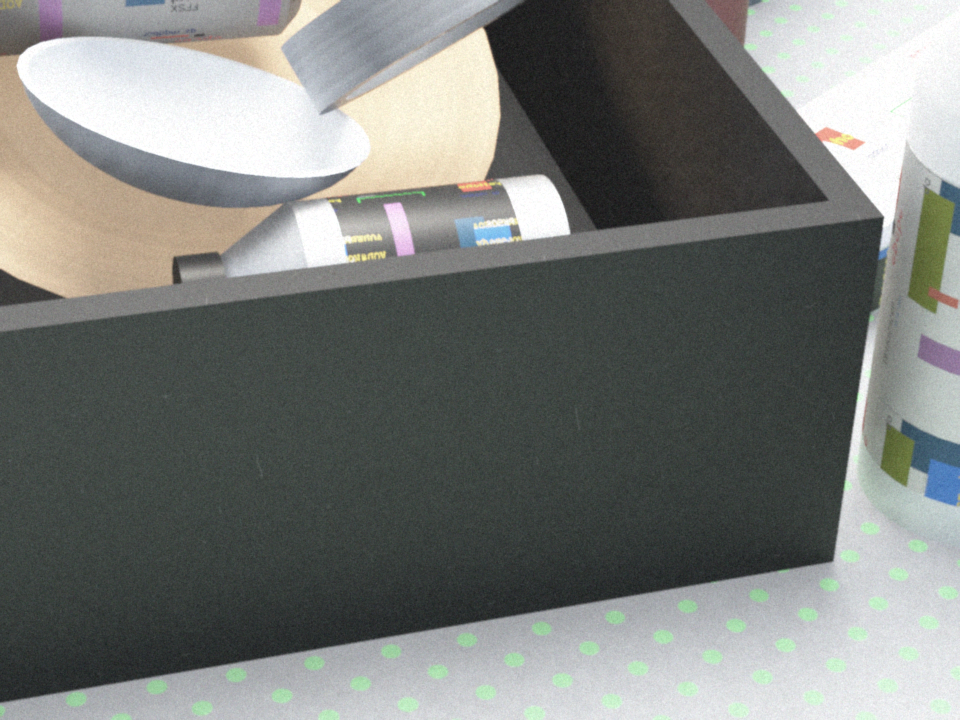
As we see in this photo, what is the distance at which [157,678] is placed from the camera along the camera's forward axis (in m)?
0.595

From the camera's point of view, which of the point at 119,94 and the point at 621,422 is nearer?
the point at 621,422

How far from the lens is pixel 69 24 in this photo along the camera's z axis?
0.698 metres

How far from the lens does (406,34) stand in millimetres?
641

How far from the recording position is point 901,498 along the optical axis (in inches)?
25.68

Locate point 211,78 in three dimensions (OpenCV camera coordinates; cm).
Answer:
(-9.0, -9.4, 72.1)

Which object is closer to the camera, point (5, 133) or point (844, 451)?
point (844, 451)

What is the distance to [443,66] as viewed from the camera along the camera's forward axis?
2.564 ft

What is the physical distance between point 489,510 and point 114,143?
6.05 inches

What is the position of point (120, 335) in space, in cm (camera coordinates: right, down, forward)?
(-8.9, -0.6, 53.0)

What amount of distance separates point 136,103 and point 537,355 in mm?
206

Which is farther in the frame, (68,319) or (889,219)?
(889,219)

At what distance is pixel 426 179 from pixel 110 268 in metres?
0.119

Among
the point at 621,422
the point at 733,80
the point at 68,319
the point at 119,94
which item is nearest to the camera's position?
the point at 68,319

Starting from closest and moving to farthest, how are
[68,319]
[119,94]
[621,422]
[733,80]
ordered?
[68,319] → [621,422] → [733,80] → [119,94]

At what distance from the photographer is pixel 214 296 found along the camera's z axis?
53.5 centimetres

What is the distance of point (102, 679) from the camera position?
0.591m

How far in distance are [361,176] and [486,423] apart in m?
0.198

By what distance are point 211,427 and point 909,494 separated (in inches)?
8.73

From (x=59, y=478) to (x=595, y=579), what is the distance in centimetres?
16.1

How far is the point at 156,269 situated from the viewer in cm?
70.2

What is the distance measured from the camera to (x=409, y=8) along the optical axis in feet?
2.097

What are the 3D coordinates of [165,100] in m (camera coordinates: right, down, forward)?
(-0.104, -0.086, 0.713)
